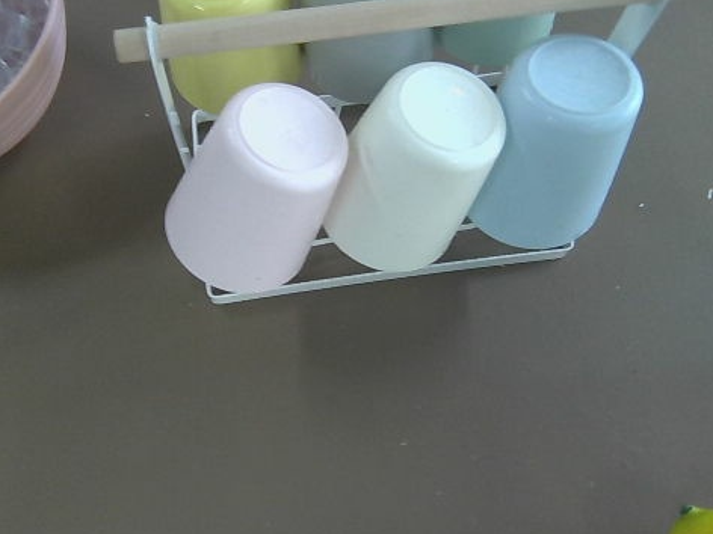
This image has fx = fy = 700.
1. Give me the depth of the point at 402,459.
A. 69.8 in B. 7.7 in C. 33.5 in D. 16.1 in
D
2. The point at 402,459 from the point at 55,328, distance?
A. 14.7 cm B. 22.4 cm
B
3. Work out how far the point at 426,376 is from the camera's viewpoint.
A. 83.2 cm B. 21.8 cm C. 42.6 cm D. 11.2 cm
C
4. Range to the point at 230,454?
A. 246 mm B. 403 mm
B
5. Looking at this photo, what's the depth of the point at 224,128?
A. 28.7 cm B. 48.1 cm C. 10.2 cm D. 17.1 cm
A
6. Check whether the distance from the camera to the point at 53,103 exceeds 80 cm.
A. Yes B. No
B
